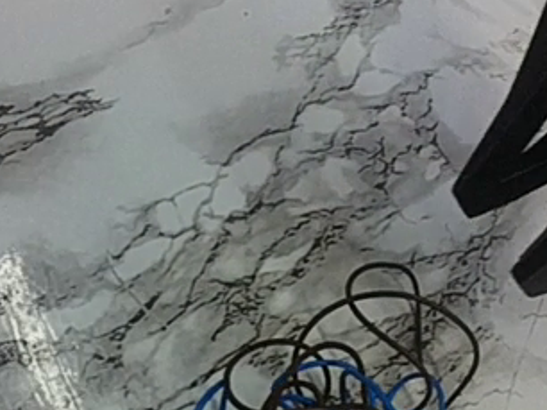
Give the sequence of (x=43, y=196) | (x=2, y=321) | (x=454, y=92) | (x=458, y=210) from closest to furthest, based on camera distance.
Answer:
1. (x=2, y=321)
2. (x=43, y=196)
3. (x=458, y=210)
4. (x=454, y=92)

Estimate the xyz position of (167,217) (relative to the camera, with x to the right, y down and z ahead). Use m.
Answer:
(-0.035, 0.004, 0.196)

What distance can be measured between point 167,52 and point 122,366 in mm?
123

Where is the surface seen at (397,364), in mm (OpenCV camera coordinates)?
(43, 54, 200)

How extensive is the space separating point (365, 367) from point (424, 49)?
0.165m

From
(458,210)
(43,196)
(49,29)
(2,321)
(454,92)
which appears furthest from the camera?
(454,92)

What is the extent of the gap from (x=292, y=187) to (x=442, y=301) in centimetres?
7.0

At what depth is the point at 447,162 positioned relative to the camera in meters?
0.254

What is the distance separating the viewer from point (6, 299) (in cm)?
16.6

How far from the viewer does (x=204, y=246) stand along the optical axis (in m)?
0.196

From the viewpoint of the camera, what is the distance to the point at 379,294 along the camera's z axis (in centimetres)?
21.0

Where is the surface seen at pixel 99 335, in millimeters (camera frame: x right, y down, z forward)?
(-52, 38, 171)

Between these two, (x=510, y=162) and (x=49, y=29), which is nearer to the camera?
(x=510, y=162)

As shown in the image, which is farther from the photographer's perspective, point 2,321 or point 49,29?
point 49,29

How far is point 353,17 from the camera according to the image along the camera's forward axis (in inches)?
10.93

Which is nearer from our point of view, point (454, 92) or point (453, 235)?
point (453, 235)

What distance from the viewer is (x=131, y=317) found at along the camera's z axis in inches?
6.94

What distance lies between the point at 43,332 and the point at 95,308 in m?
0.017

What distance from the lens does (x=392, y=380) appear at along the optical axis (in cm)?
19.6

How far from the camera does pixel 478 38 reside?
1.011 ft

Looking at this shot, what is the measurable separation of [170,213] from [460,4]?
0.714 feet

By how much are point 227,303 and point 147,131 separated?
0.068m

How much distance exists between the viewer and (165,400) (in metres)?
0.168
